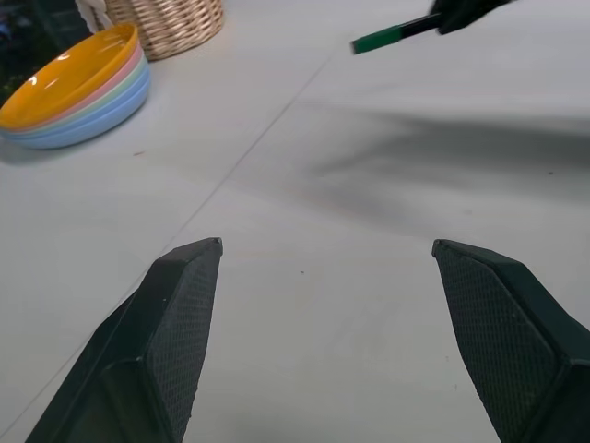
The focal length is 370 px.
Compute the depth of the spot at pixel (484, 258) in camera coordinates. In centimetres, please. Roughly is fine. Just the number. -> 8
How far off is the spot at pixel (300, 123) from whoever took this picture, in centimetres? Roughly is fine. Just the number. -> 35
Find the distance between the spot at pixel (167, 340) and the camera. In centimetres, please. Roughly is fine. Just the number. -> 6
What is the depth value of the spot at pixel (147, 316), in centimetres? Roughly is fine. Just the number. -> 6
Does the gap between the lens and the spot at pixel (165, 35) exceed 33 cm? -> Yes
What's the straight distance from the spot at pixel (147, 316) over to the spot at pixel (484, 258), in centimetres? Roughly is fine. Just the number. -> 7
